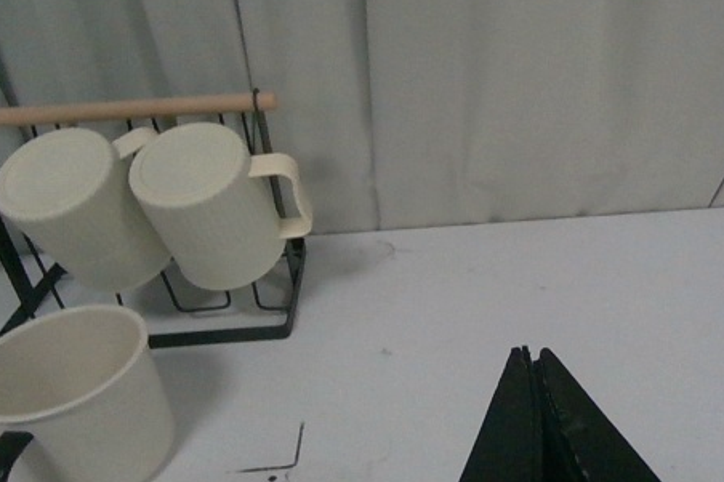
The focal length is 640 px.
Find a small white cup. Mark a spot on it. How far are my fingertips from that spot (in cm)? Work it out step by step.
Where the fingertips would meet: at (503, 360), depth ≈ 10.0 cm
Small white cup: at (63, 186), depth ≈ 40.0 cm
Ahead = object depth - fingertip depth = 40.0 - 10.0 = 30.0 cm
Right of the fingertips ≈ -25.5 cm
Down from the fingertips ≈ -4.2 cm
Total distance = √(ahead² + right² + down²) = √(30.0² + (-25.5)² + (-4.2)²) = 39.6 cm
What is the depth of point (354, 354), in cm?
48.9
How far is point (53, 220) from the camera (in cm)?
39.4
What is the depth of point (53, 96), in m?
0.514
